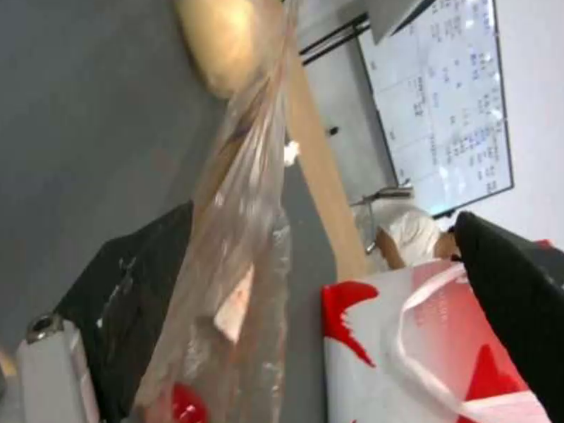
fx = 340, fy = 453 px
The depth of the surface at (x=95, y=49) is 204 mm.
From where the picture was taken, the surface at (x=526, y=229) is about 2965 mm away.
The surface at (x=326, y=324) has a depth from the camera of 455 mm.
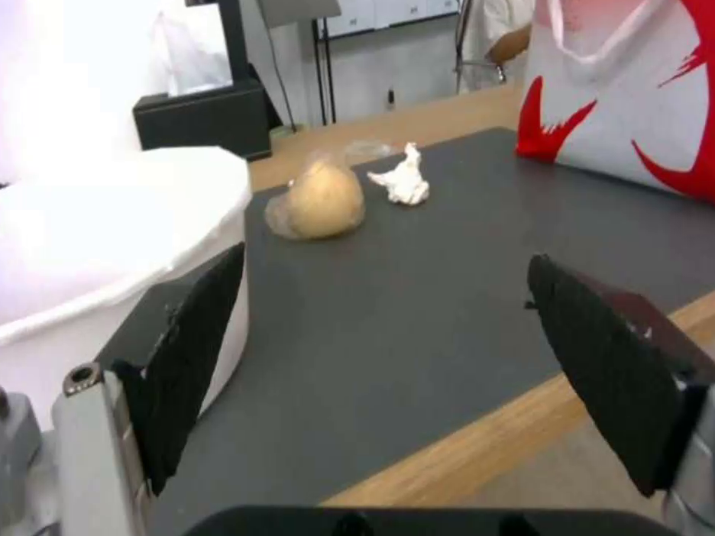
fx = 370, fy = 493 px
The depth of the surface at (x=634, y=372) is 80 mm.
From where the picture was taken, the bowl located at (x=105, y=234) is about 306 mm away.
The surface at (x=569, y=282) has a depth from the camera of 103 mm.
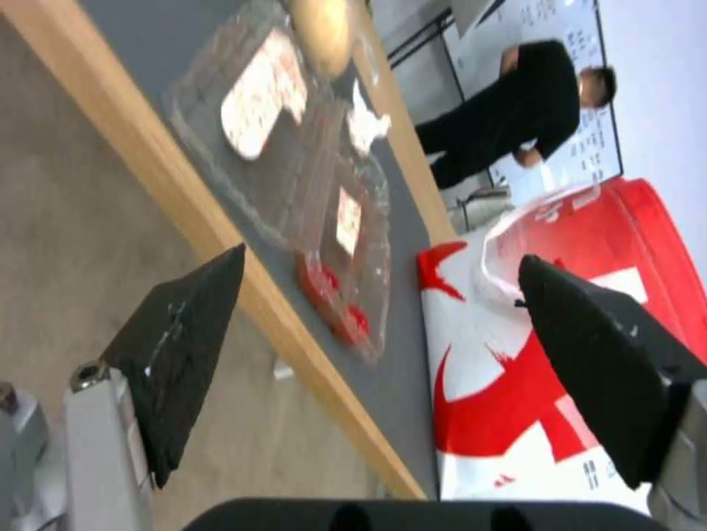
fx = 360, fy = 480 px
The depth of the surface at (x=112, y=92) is 155 mm.
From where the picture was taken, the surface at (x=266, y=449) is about 1253 mm away.
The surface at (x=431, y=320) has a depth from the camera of 500 mm.
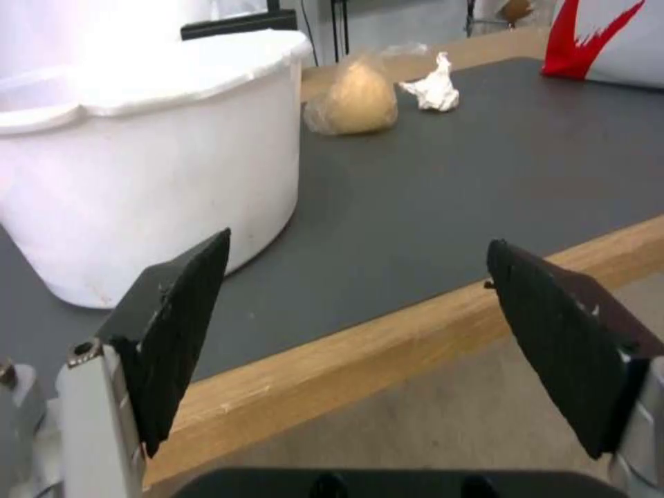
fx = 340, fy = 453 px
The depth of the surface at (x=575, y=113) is 358 mm.
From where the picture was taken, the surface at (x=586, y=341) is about 77 mm away.
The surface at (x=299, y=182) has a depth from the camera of 307 mm.
